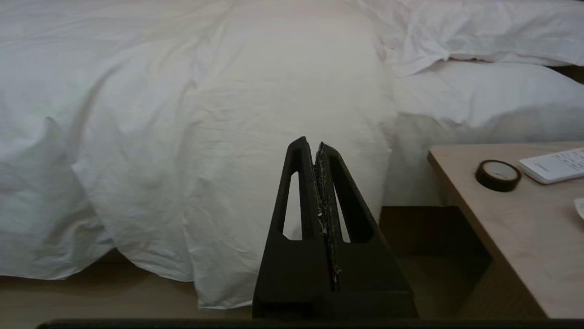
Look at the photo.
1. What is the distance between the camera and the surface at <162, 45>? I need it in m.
0.603 metres.
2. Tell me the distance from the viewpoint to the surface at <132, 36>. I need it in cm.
72.2 centimetres.
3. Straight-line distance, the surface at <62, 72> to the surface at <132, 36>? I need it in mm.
232 millimetres.
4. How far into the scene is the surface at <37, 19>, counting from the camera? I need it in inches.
34.2 inches.
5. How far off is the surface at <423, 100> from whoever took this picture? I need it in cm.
54.0 centimetres.
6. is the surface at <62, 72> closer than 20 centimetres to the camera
No.
